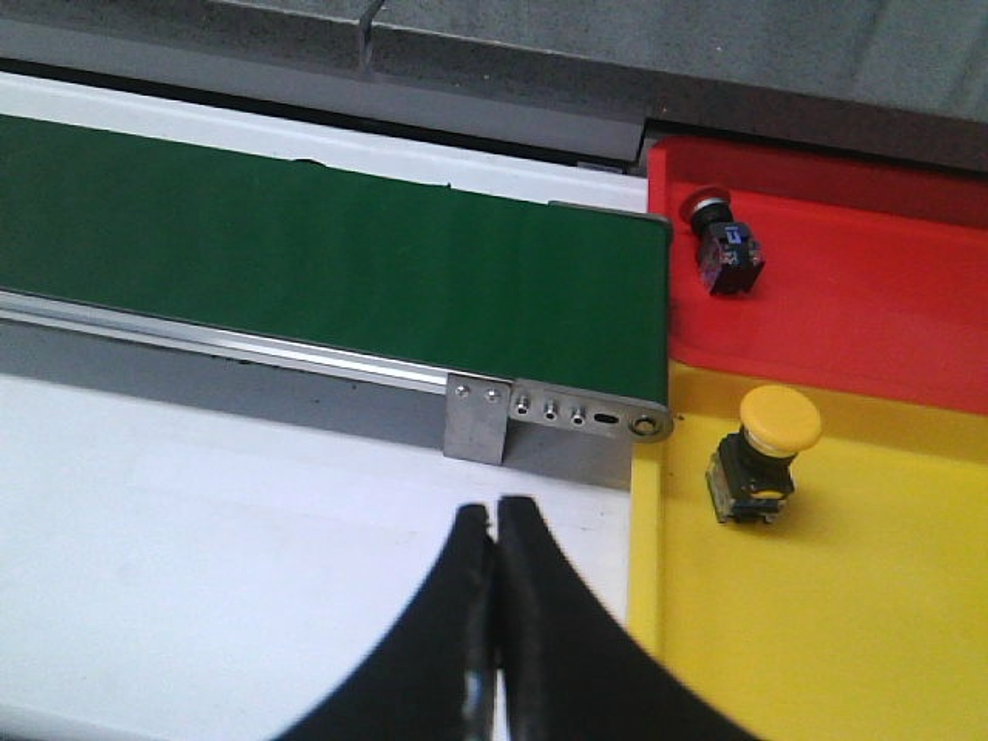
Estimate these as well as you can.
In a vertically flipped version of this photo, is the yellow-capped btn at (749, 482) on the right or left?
right

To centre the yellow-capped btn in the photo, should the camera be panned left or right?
right

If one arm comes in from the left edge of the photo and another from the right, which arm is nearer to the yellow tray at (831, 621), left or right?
right

